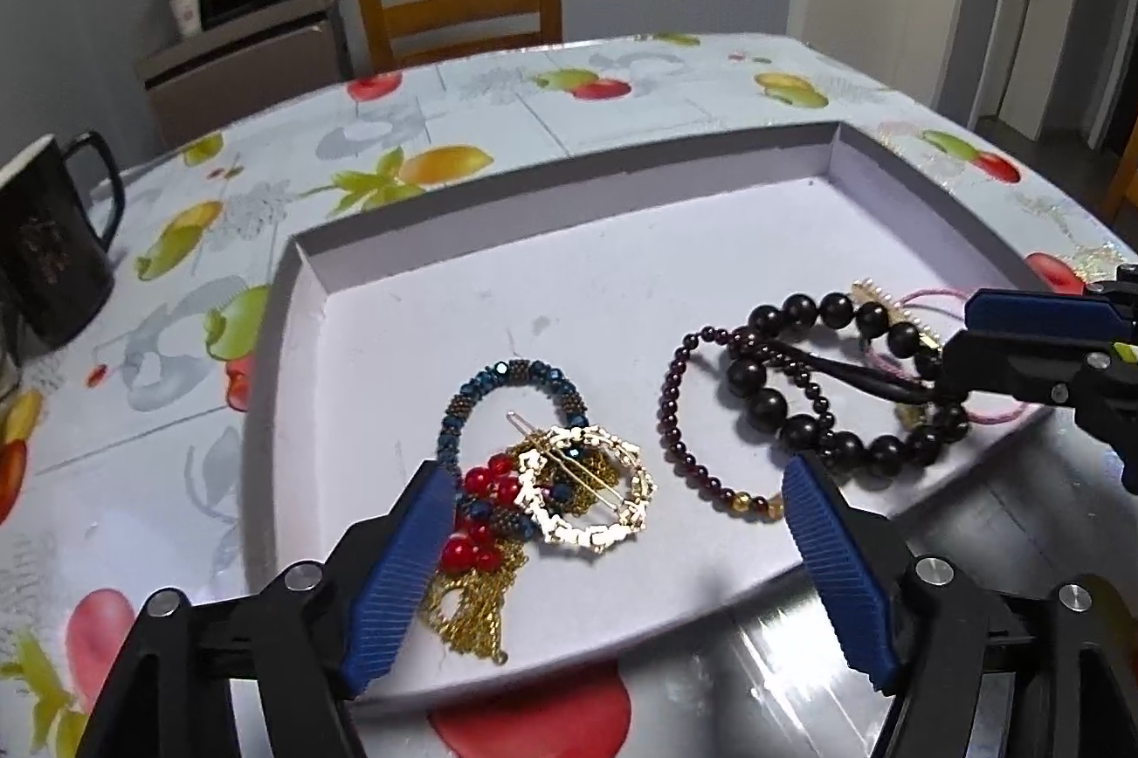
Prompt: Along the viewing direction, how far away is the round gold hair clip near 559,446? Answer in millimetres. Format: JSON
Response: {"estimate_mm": 160}

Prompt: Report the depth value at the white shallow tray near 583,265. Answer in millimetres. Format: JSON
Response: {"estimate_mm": 234}

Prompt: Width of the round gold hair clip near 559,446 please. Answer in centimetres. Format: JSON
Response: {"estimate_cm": 4.0}

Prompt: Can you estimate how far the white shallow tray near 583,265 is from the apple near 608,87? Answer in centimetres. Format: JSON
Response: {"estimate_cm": 24.0}

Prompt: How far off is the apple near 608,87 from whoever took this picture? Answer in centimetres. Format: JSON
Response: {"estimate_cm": 40.5}

